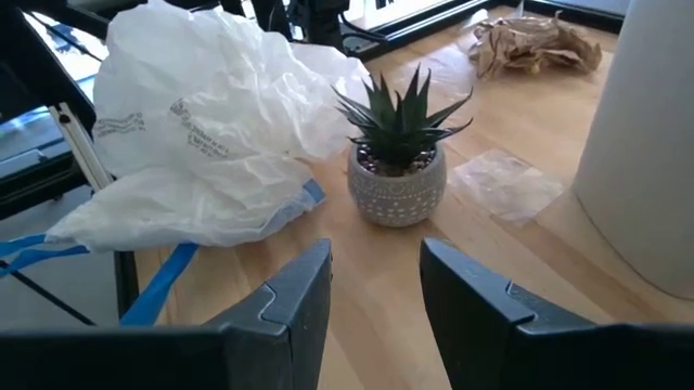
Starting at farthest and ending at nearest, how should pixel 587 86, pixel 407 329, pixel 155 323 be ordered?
pixel 587 86 → pixel 155 323 → pixel 407 329

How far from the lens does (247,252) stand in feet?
1.16

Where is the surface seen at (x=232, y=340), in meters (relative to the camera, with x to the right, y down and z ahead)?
(-0.012, 0.015, 0.036)

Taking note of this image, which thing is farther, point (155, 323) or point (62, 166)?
point (62, 166)

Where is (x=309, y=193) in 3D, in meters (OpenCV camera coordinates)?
(-0.039, -0.003, 0.359)

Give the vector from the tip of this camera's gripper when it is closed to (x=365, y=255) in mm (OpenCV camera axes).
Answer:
(6, 36, 217)

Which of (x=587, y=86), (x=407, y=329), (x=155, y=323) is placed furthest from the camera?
(x=587, y=86)

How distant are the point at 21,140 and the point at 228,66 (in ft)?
8.55

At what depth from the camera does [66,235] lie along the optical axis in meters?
0.32

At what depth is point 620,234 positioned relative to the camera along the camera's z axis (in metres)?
0.28

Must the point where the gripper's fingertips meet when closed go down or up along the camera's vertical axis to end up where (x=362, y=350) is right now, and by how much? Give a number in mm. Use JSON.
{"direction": "down", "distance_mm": 99}

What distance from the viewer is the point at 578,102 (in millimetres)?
429

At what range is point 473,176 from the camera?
0.37 metres

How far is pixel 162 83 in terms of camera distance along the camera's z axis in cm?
34.1

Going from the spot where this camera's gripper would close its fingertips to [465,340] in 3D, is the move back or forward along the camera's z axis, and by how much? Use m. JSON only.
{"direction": "back", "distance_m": 0.033}

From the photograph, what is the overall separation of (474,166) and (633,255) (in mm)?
161

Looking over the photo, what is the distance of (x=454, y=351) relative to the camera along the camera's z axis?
0.268 ft

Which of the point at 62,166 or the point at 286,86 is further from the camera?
the point at 62,166

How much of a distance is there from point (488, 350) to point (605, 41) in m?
0.63

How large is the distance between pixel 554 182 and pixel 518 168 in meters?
0.04

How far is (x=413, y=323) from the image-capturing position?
0.28 meters

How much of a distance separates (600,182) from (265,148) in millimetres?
296

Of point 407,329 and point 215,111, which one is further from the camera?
point 215,111

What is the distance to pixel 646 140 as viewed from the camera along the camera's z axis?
0.23 meters

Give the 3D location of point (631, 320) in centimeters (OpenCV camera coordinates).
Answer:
(20.3, 8.9, 25.0)

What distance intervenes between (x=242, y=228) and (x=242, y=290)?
58 mm

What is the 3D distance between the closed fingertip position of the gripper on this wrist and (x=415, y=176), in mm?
188
